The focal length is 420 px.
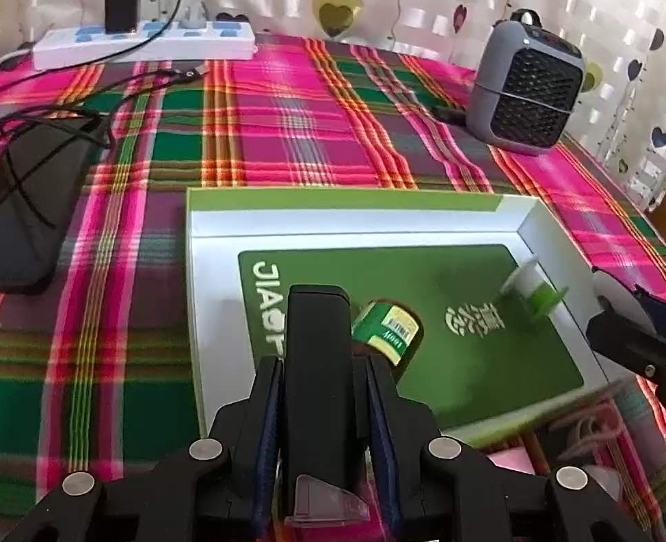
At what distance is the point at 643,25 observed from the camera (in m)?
0.511

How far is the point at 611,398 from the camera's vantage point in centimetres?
21.2

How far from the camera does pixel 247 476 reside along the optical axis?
7.2cm

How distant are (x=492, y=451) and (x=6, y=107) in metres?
0.449

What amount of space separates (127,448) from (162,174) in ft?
0.579

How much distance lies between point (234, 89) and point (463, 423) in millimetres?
330

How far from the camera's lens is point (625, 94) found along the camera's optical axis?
61.9 centimetres

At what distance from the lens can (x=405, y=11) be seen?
50.5 centimetres

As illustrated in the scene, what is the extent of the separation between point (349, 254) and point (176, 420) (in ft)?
0.431

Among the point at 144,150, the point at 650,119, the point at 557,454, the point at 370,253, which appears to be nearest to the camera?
the point at 557,454

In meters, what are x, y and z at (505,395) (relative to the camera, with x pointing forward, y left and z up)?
(0.200, -0.090, -0.065)

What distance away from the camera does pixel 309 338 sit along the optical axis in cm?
11.3

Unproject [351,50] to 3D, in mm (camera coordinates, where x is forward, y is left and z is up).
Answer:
(507, -27, 292)

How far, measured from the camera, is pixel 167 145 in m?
0.275

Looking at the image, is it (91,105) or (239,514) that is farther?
(91,105)

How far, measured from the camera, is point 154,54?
0.375m

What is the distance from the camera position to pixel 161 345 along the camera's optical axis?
17.8 centimetres

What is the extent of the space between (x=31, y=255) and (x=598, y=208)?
18.95 inches

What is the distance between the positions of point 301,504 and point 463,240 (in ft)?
0.726

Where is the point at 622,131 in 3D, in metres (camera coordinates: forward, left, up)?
(0.788, -0.690, 0.324)

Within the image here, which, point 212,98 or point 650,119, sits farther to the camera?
point 650,119

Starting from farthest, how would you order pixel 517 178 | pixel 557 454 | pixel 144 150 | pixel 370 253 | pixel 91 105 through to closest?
pixel 517 178
pixel 91 105
pixel 144 150
pixel 370 253
pixel 557 454
